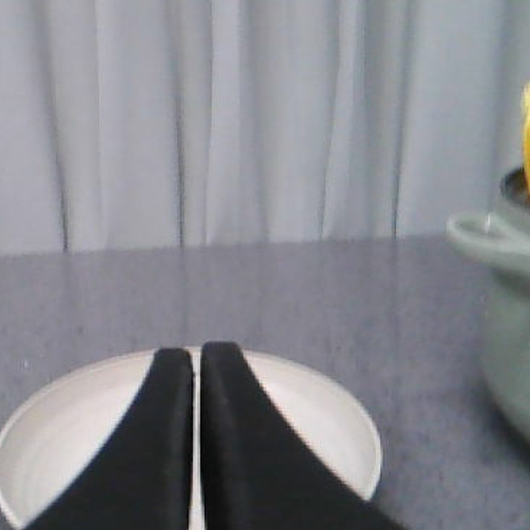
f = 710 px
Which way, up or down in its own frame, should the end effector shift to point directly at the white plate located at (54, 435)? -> down
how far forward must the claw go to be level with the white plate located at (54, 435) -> around 8.9 inches
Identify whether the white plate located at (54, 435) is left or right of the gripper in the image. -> left
